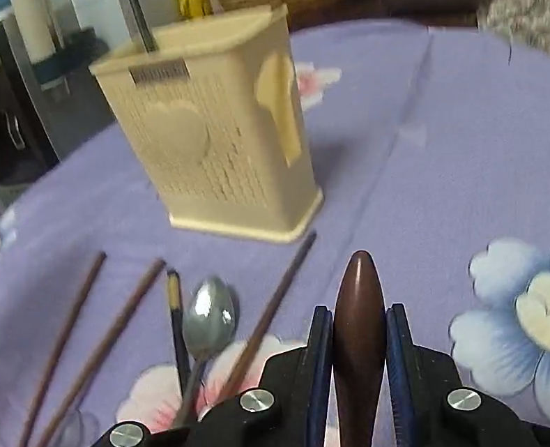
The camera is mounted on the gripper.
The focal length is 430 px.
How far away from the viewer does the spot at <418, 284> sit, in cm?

approx. 25.6 cm

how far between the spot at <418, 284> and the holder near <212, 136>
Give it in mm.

approx. 164 mm

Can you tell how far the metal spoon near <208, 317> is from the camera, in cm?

approx. 26.8 cm

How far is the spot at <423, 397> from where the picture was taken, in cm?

approx. 7.5 cm

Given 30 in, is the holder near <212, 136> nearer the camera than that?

yep

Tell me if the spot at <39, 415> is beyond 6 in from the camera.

yep

